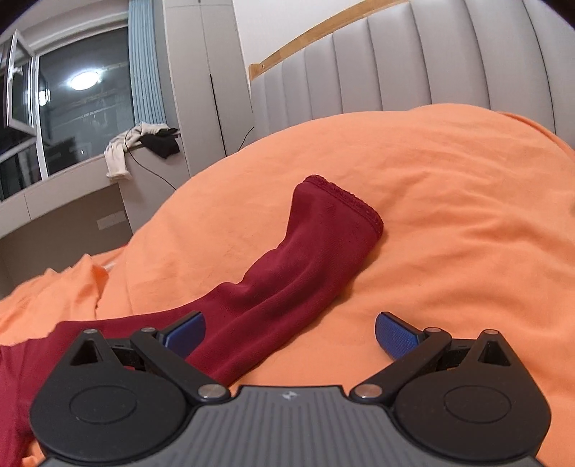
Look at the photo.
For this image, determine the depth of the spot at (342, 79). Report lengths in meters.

0.799

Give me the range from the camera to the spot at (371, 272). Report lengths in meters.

0.172

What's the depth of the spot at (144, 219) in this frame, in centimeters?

156.4

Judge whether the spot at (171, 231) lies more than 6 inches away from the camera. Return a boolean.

true

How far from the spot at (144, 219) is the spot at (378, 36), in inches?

64.9

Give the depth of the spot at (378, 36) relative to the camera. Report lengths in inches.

23.7

